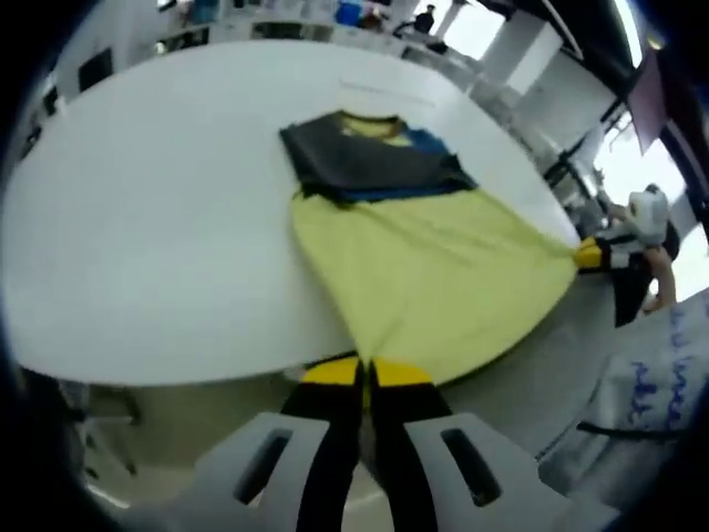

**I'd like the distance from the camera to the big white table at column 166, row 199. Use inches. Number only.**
8.2

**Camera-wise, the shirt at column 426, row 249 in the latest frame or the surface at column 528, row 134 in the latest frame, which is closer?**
shirt at column 426, row 249 in the latest frame

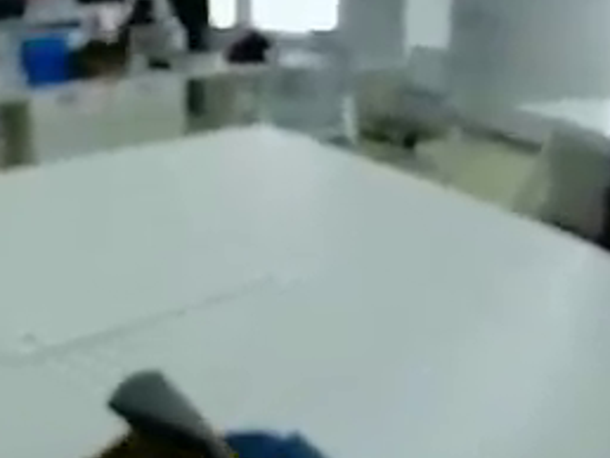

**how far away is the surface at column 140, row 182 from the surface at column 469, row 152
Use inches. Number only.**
147.9

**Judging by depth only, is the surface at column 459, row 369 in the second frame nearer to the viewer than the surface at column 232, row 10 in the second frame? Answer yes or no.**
Yes.

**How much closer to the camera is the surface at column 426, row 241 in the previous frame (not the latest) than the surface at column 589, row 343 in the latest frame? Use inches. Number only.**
7.2

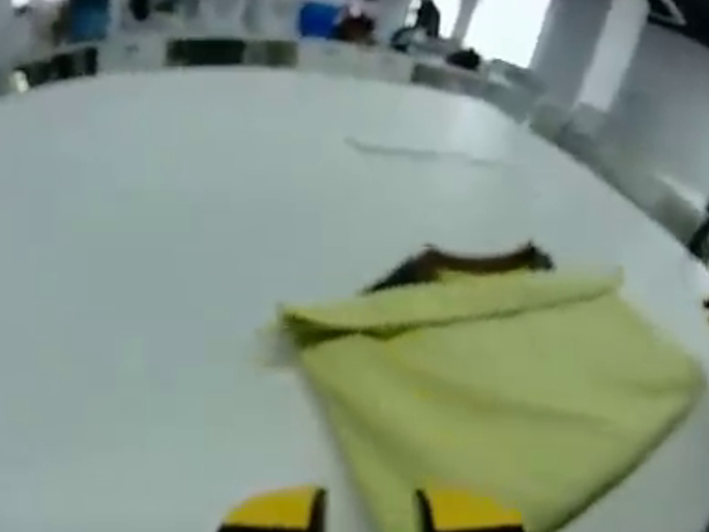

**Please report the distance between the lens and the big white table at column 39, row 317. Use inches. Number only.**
7.6

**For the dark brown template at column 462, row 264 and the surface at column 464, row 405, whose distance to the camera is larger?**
dark brown template at column 462, row 264

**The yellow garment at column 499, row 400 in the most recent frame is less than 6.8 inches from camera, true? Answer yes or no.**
No.

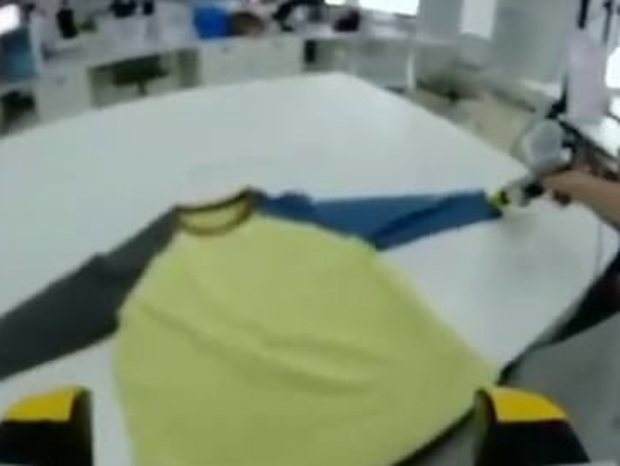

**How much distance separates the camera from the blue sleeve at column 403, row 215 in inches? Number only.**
22.4

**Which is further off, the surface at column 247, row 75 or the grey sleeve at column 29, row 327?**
surface at column 247, row 75

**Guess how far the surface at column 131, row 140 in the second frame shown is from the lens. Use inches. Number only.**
90.8

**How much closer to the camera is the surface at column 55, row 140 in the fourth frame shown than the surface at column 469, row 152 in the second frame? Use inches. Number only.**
130.5

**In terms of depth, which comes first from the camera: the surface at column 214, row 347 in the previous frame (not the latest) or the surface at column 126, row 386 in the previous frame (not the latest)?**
surface at column 126, row 386 in the previous frame (not the latest)

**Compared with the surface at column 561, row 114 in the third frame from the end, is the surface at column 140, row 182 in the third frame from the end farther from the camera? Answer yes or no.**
No.

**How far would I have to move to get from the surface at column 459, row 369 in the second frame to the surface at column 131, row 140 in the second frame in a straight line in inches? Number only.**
86.4

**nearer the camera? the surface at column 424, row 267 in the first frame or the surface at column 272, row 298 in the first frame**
surface at column 272, row 298 in the first frame

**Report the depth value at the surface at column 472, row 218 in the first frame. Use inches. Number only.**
12.7

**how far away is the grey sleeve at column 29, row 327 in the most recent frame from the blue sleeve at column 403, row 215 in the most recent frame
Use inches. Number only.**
22.3

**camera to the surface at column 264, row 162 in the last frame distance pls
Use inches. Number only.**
27.5

